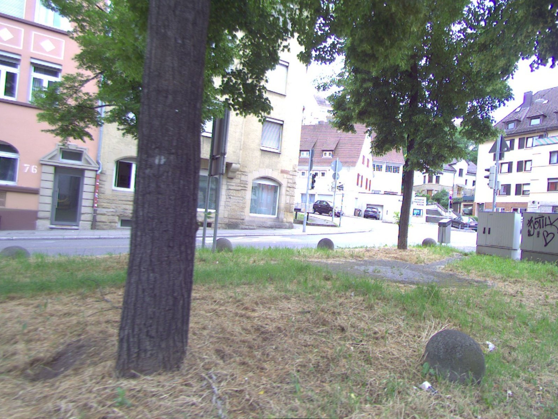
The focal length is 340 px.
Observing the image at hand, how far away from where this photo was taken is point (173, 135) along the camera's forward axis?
247 centimetres

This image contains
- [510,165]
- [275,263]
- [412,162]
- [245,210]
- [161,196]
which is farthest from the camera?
[510,165]

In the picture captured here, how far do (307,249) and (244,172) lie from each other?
10928 mm

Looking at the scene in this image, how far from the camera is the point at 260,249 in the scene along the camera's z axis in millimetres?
8082

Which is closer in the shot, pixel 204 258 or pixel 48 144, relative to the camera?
pixel 204 258

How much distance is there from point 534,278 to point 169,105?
7.01 m

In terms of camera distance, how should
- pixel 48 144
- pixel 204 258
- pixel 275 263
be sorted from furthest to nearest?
pixel 48 144, pixel 204 258, pixel 275 263

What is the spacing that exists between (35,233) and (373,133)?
12.1 meters

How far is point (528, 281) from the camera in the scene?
234 inches

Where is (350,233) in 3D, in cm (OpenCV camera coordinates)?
(350, 114, 1658)

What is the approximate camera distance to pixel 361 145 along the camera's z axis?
153 ft

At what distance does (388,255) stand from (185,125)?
764 centimetres

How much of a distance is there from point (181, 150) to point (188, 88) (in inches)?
17.1

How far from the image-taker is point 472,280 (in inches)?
242

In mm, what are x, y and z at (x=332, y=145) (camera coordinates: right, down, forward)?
(7511, -8483, 47222)

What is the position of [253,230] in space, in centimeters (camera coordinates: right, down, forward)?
(-120, 96, 1672)

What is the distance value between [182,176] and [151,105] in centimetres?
50

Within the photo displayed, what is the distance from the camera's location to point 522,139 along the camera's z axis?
145ft

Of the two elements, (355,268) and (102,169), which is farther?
(102,169)

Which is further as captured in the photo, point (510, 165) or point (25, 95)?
point (510, 165)

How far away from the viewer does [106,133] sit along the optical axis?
15803 mm

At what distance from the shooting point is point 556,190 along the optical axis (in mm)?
37234

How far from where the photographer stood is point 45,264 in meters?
5.48
